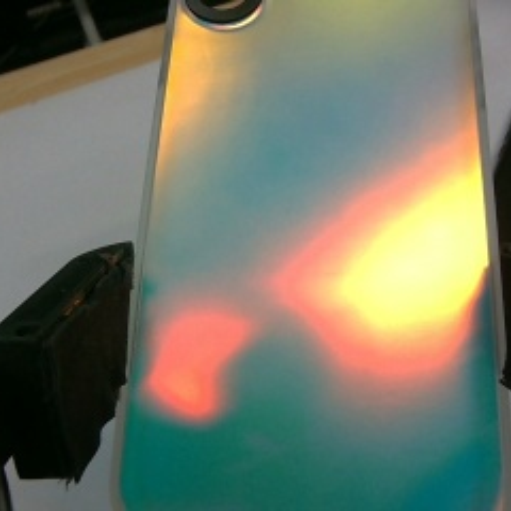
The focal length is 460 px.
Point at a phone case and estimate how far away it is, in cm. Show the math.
Pixel: (311, 392)
Edge pixels: (143, 255), (488, 255)
Apparent size = 488 - 143 = 345 px
Actual size ≈ 6.1 cm
Depth = focal length · actual size / apparent size = 460 · 6.1 / 345 = 8.1 cm
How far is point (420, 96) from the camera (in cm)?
8.8
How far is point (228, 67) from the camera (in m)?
0.088
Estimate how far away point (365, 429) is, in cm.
7.9
